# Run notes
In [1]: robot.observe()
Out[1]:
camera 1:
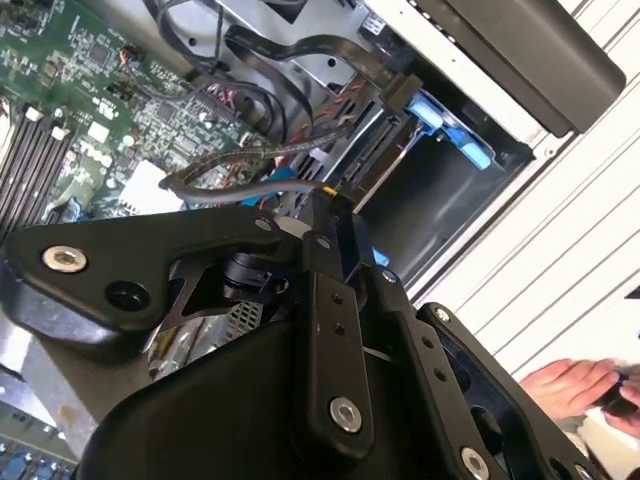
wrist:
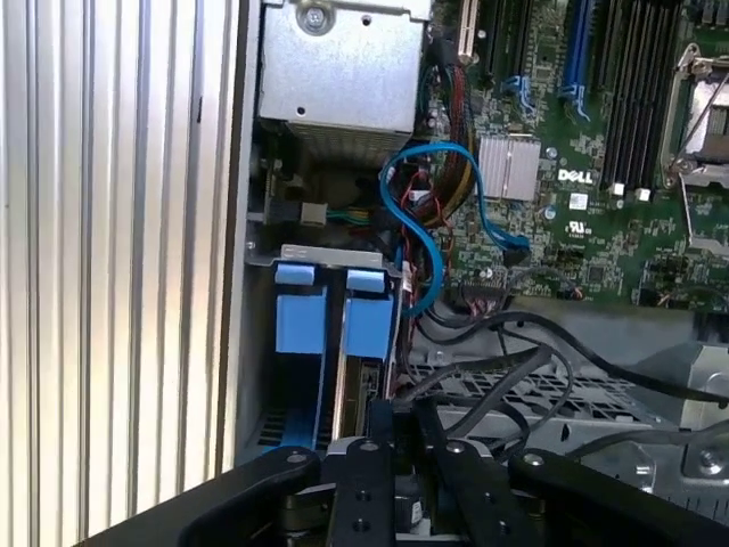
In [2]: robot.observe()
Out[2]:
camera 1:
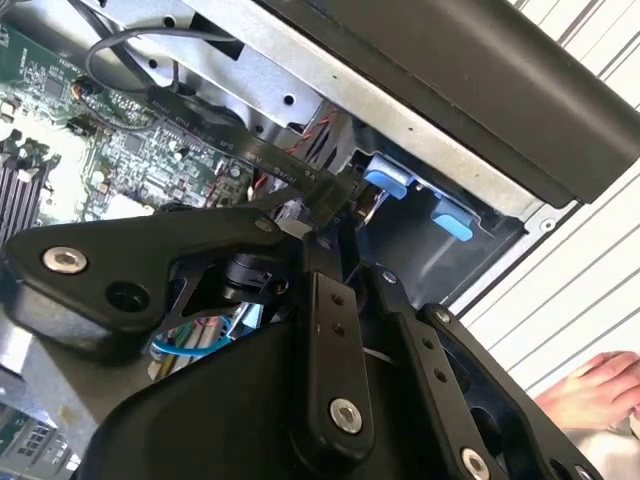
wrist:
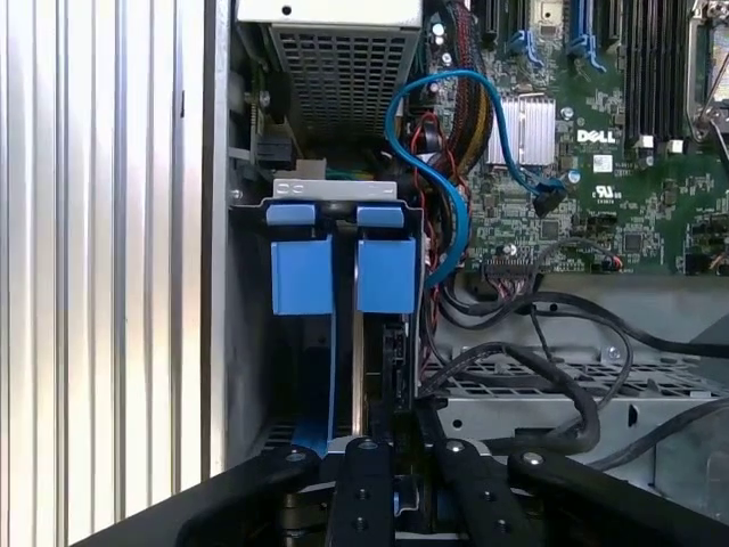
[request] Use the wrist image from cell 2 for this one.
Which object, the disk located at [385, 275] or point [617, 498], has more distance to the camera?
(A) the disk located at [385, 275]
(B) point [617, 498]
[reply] A
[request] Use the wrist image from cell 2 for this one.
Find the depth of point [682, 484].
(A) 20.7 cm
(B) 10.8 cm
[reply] A
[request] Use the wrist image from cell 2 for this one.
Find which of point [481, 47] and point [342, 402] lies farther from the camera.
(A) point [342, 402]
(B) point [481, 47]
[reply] B
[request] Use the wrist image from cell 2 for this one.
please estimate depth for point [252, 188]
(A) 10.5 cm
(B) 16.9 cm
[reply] B
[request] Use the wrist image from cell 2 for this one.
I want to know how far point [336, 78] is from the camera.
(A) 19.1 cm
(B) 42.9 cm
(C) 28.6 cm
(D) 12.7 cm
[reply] A
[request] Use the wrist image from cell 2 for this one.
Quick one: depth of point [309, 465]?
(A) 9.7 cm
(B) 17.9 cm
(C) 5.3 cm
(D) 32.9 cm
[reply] A
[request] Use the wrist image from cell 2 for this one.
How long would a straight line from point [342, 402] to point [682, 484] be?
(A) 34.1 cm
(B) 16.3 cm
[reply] B
